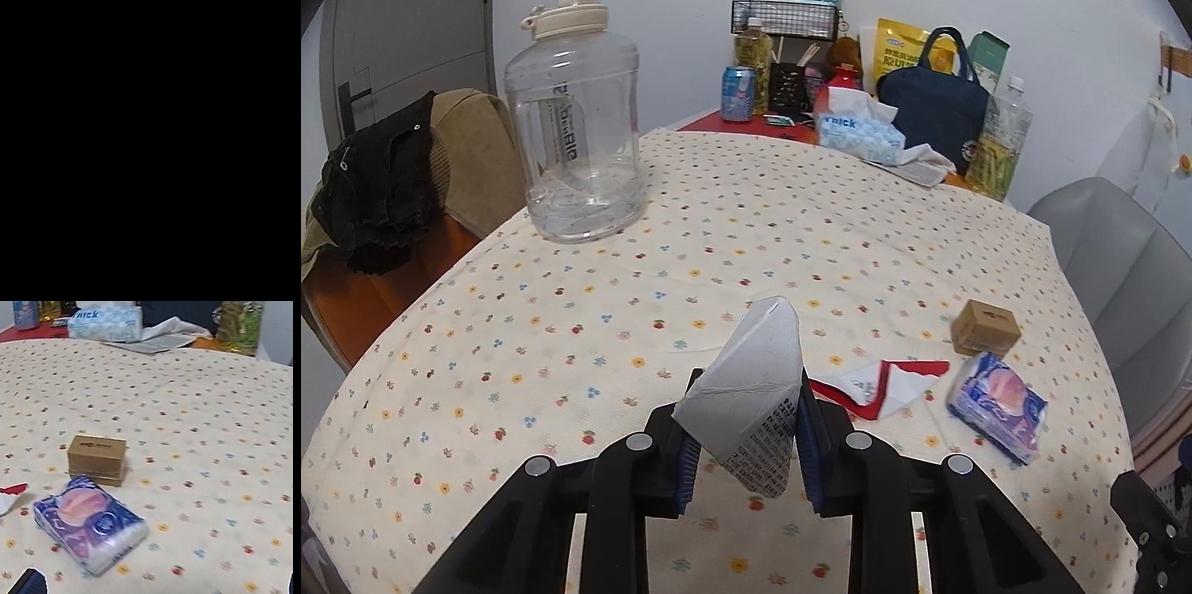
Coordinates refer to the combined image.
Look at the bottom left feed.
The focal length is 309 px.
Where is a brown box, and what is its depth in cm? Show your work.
Pixel: (97, 458)
Endpoints: (67, 457), (126, 464)
Span in the image = sqrt((126 - 67)^2 + (464 - 457)^2) = 59 px
Physical span: about 4.9 cm
Distance = focal length * physical span / span in the image = 309 * 4.9 / 59 = 25.7 cm
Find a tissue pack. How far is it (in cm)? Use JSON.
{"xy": [92, 523], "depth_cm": 20.4}
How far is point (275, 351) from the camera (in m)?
0.920
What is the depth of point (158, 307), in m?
0.577
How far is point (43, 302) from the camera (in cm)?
66.5
